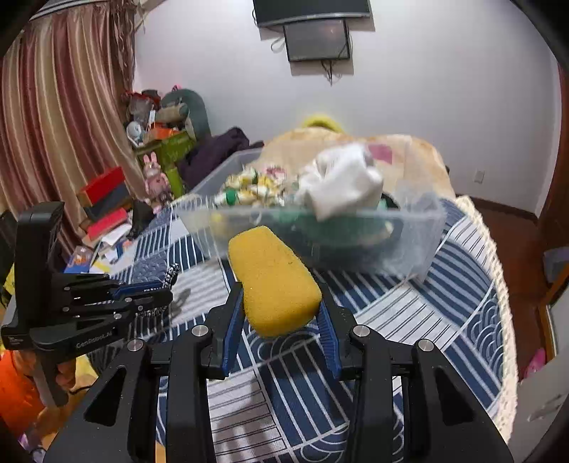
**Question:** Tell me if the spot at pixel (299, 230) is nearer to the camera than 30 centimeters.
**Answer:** yes

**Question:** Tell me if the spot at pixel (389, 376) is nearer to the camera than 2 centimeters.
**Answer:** no

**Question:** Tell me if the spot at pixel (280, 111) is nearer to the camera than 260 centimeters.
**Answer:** yes

